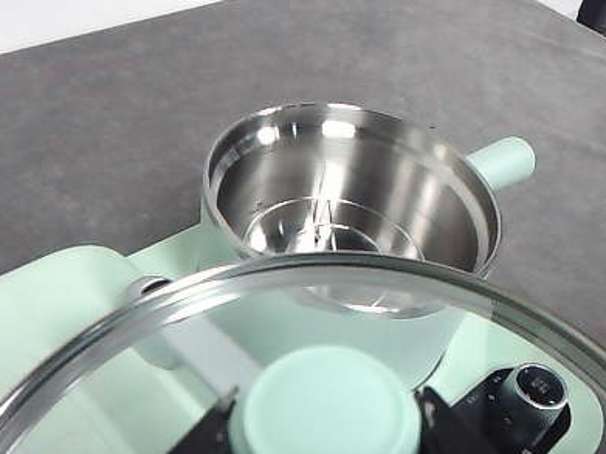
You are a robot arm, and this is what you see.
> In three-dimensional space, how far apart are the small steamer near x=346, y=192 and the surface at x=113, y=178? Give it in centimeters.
approx 21.3 centimeters
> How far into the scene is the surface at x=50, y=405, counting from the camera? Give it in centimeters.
Roughly 15.5 centimeters.
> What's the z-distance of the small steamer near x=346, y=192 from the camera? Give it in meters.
Roughly 0.424 meters from the viewpoint.
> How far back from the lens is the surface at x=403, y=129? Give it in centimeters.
Around 41.0 centimeters.
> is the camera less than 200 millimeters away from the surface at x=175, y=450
yes
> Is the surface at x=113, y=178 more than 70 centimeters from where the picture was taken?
no
